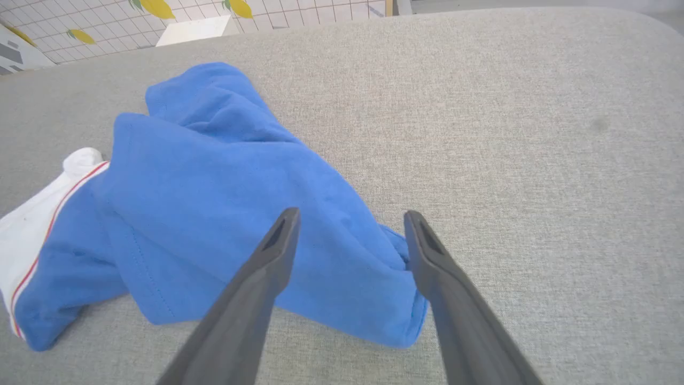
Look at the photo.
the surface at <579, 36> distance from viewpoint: 0.252m
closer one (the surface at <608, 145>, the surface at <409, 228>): The surface at <409, 228>
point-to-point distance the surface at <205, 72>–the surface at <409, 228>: 0.260m
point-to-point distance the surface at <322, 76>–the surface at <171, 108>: 0.147m
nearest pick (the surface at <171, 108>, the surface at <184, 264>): The surface at <184, 264>
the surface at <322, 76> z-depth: 0.260m
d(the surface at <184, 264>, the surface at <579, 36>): 0.403m
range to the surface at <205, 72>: 0.255m
